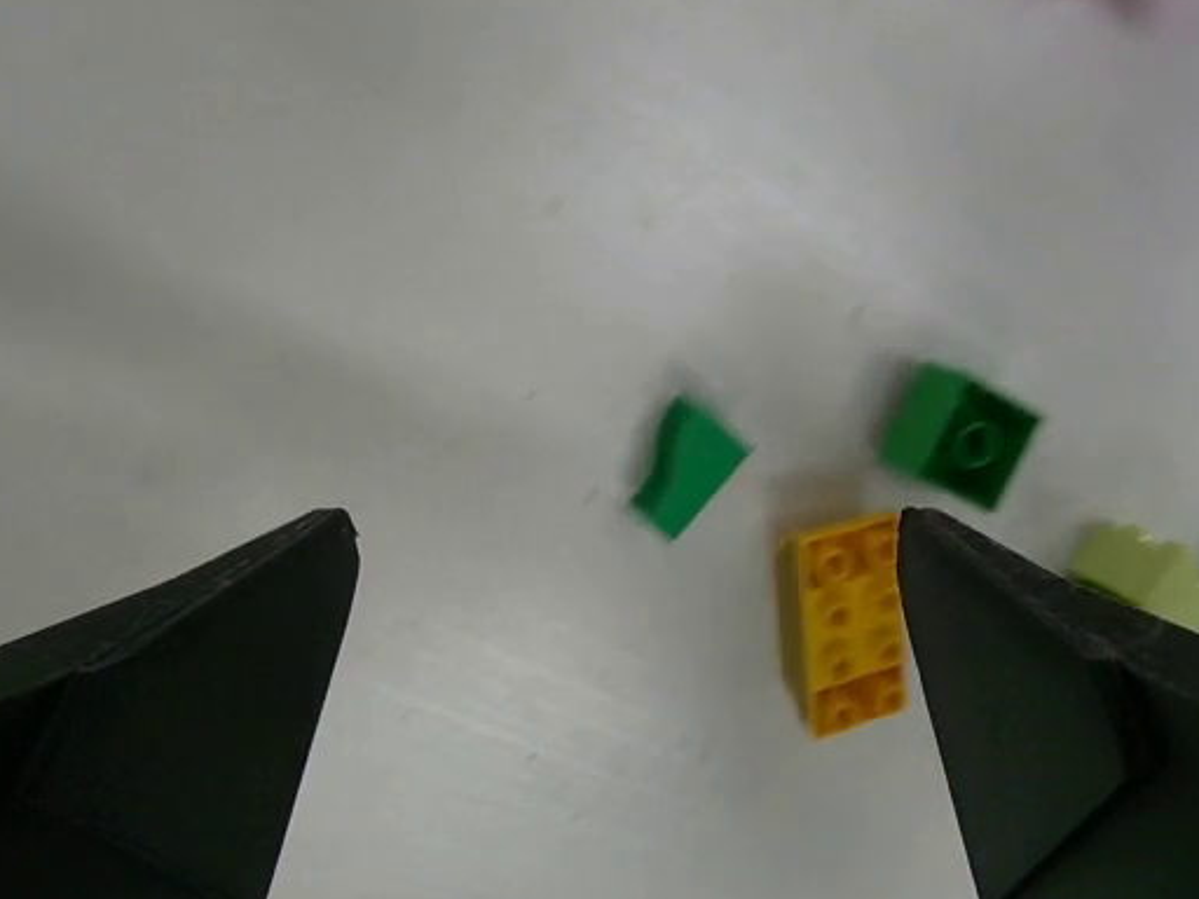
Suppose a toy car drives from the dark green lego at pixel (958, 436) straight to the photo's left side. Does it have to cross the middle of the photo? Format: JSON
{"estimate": "yes"}
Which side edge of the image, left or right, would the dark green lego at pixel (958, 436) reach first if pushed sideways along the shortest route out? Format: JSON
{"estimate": "right"}
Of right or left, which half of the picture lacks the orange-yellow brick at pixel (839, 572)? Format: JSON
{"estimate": "left"}
